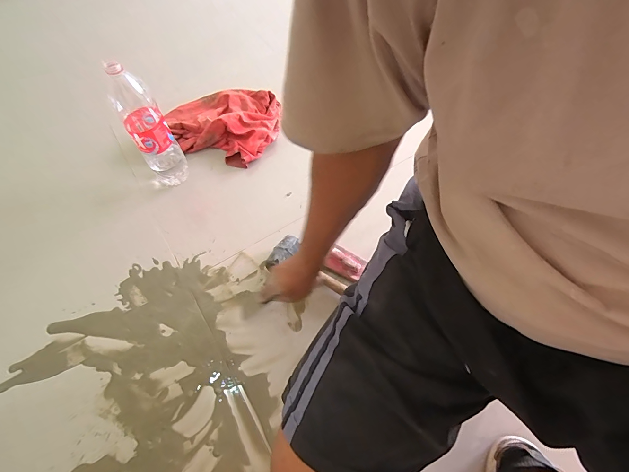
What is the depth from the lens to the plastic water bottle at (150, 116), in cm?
73.2
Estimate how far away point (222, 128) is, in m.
0.883
